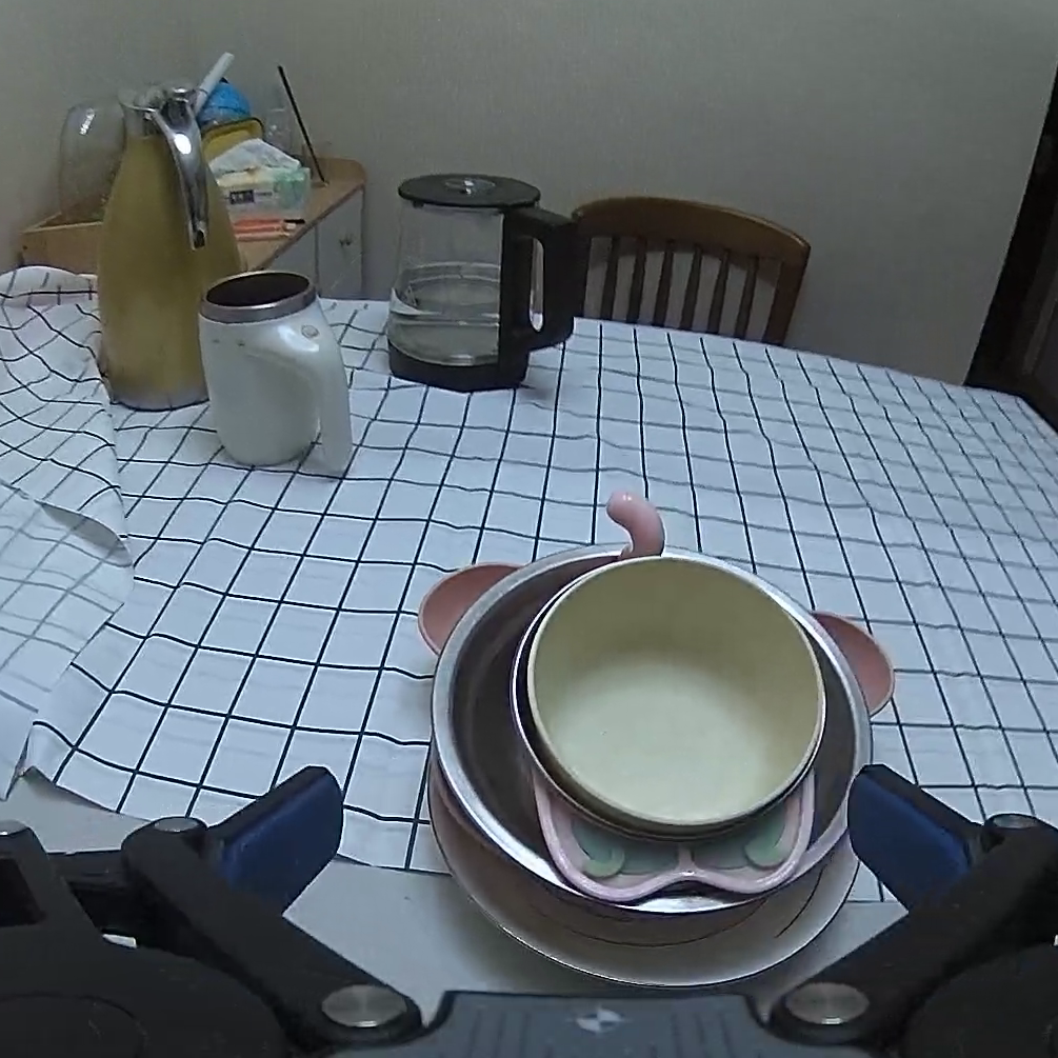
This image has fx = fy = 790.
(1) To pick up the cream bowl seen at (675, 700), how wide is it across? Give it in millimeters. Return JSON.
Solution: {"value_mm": 115}
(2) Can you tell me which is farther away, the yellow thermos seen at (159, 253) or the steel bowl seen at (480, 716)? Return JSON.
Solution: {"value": "yellow thermos"}
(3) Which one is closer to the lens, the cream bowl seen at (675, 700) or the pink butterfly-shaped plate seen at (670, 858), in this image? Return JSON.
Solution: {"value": "pink butterfly-shaped plate"}
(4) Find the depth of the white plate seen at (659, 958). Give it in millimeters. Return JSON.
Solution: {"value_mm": 292}
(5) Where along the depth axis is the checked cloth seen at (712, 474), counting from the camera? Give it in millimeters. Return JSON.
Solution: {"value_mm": 650}
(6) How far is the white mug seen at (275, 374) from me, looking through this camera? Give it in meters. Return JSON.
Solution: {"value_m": 0.515}
